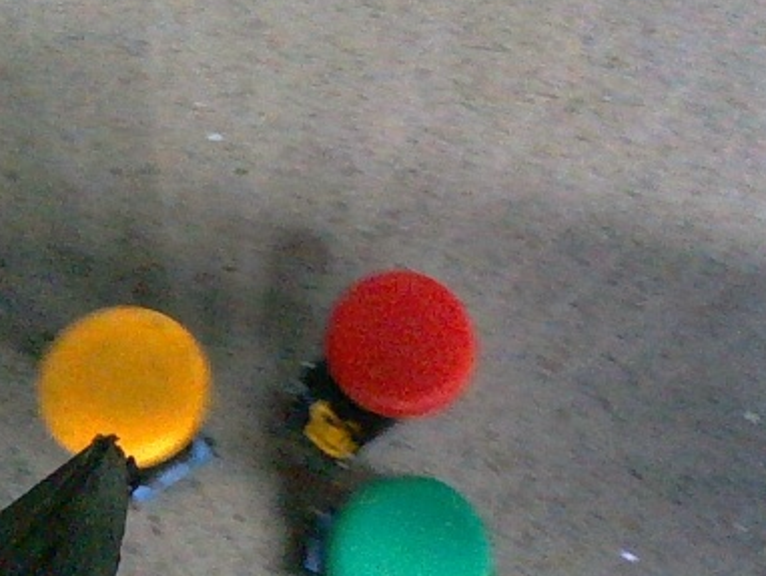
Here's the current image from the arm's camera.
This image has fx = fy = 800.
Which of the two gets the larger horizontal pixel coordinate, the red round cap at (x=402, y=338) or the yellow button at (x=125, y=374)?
the red round cap
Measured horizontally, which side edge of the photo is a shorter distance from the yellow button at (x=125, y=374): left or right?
left
